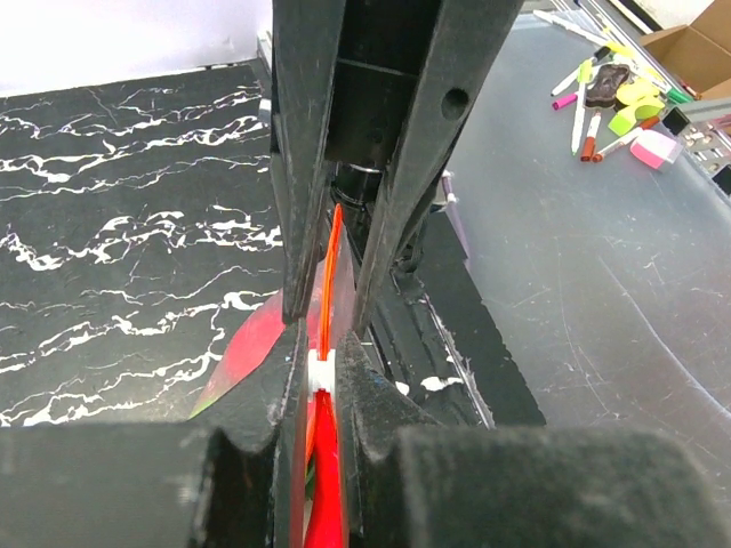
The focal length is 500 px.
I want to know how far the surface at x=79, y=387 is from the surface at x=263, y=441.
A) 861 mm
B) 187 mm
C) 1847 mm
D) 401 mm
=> D) 401 mm
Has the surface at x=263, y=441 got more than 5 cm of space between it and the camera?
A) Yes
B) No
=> A) Yes
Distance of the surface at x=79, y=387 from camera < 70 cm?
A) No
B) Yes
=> B) Yes
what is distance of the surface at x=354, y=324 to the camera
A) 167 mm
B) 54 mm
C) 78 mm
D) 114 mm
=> A) 167 mm
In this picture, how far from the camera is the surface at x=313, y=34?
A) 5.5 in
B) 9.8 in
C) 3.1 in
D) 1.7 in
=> A) 5.5 in
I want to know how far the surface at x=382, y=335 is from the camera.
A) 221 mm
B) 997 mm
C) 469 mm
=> C) 469 mm
